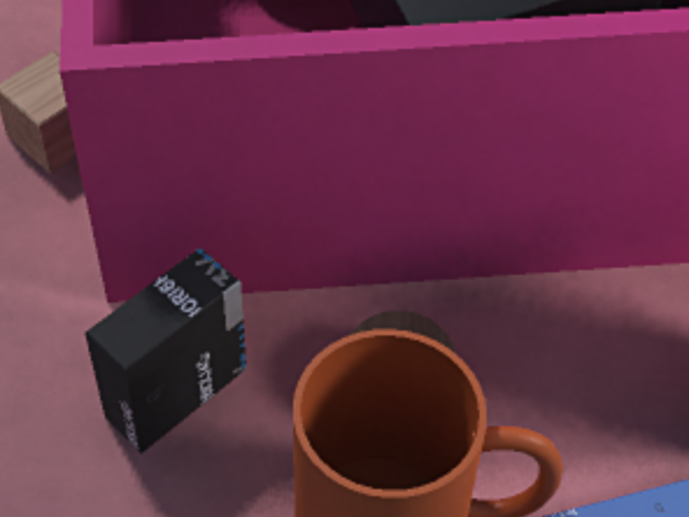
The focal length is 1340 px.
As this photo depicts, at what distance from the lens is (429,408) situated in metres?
0.588

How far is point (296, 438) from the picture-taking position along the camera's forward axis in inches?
20.80

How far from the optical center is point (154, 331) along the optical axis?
592 millimetres

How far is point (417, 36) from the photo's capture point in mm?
574

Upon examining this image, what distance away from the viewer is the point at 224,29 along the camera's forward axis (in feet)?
2.670

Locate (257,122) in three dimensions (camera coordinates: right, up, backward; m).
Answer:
(-0.039, 0.061, -0.595)

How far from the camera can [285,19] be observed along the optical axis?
32.27 inches

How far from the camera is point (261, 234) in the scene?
2.166 feet

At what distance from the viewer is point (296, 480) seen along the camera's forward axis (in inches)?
22.00

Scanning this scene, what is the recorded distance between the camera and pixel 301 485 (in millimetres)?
550
